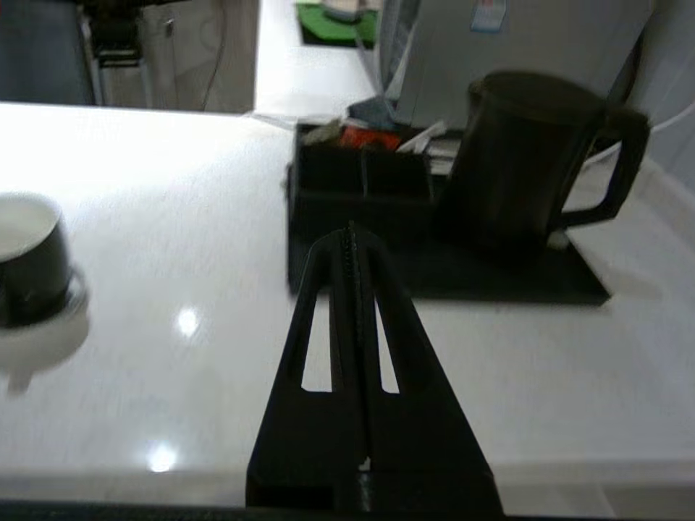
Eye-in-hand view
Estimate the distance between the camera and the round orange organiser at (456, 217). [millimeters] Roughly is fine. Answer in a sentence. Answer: I'd need a view that shows the round orange organiser, and this one doesn't.
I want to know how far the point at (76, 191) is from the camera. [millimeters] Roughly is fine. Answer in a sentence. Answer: The estimated depth of the point at (76, 191) from the camera is 547 millimeters.
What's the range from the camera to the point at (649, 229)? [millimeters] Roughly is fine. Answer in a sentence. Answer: The camera sees the point at (649, 229) at a depth of 664 millimeters.
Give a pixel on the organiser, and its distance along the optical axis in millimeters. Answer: (361, 181), 536 millimeters
